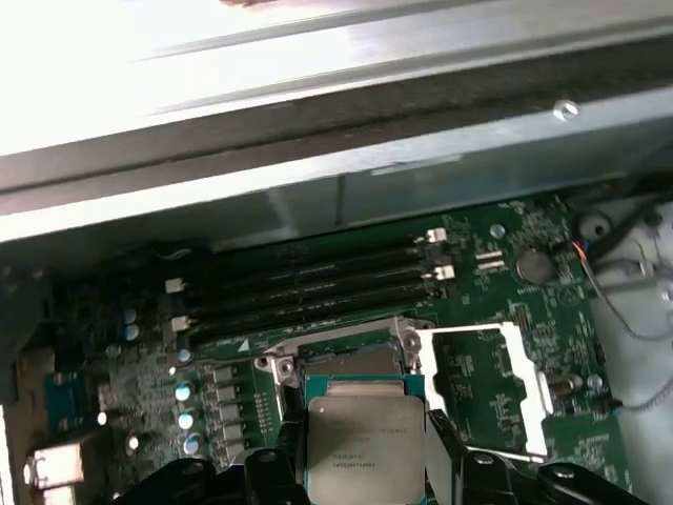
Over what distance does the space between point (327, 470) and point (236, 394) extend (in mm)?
97

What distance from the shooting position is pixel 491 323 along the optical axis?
23.7 cm

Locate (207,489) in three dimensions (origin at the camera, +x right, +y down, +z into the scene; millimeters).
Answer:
(-31, 55, 98)

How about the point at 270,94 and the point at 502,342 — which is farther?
the point at 270,94

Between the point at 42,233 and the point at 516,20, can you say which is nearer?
the point at 42,233

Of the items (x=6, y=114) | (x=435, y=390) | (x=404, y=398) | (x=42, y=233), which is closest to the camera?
(x=42, y=233)

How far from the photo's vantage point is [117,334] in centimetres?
23.3

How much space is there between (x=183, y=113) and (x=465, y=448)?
0.815 feet

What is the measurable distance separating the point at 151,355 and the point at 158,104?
15.6 centimetres

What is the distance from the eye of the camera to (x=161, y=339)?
0.765 ft

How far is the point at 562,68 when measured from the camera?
0.092m

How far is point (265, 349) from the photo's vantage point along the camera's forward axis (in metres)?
0.233

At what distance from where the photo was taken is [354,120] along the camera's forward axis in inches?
3.56

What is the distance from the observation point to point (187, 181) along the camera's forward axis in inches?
3.54

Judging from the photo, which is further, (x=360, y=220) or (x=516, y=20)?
(x=516, y=20)

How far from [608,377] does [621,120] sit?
213 mm

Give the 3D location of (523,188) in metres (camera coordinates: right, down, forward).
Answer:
(0.104, -0.039, 0.232)

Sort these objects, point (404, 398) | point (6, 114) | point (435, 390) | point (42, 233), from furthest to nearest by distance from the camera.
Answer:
point (6, 114) > point (435, 390) > point (404, 398) > point (42, 233)

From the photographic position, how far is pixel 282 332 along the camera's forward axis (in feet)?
0.768

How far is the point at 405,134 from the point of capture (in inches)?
3.60

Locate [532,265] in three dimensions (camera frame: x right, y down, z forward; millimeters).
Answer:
(111, 5, 234)

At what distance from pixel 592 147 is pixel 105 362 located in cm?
26.2

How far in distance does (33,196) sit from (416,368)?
191mm
